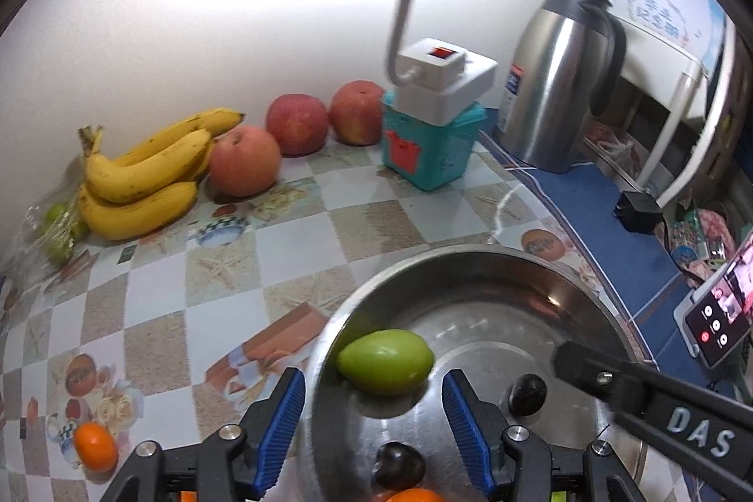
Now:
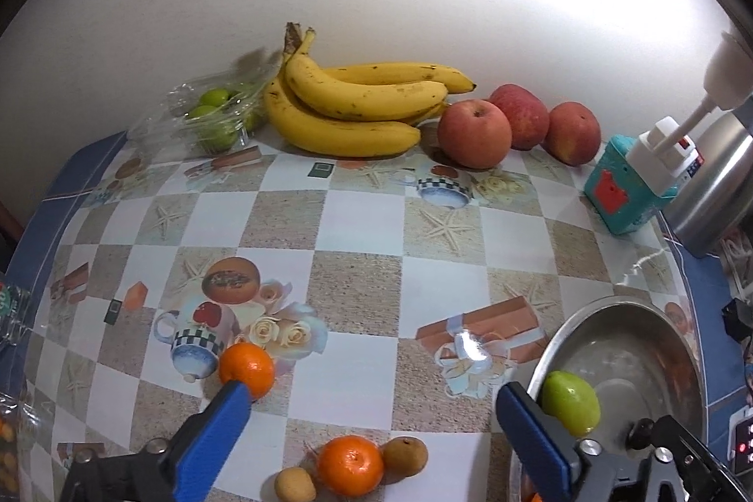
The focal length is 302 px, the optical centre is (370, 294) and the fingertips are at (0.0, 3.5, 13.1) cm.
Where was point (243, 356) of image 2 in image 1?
[84, 434]
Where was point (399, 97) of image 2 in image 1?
[164, 161]
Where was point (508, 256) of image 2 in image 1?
[286, 267]
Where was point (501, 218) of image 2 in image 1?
[278, 232]
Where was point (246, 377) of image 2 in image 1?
[87, 451]
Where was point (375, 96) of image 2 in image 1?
[144, 170]
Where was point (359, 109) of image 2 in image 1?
[136, 187]
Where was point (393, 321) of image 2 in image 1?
[186, 372]
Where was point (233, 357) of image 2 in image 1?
[79, 437]
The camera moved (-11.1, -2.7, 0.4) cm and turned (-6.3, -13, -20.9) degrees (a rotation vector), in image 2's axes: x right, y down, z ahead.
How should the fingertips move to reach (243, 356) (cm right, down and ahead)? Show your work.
Match in image 1: (84, 434)
Lens distortion: too large to triangulate
Estimated depth ≈ 16.7 cm
Right of the camera ≈ -7.6 cm
Down from the camera ≈ 3.7 cm
From the fingertips = (right, down, depth) − fingertips = (-7.6, 3.7, 16.7) − (0.0, 3.5, 13.1) = (-7.6, 0.2, 3.6) cm
If I closed now, would that point be between the fingertips? no
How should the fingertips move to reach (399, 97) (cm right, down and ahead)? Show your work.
Match in image 1: (164, 161)
Lens distortion: too large to triangulate
Estimated depth ≈ 23.3 cm
Right of the camera ≈ 2.7 cm
Down from the camera ≈ -17.9 cm
From the fingertips = (right, down, depth) − fingertips = (2.7, -17.9, 23.3) − (0.0, 3.5, 13.1) = (2.7, -21.4, 10.2) cm
If I closed now, would that point be between the fingertips? no
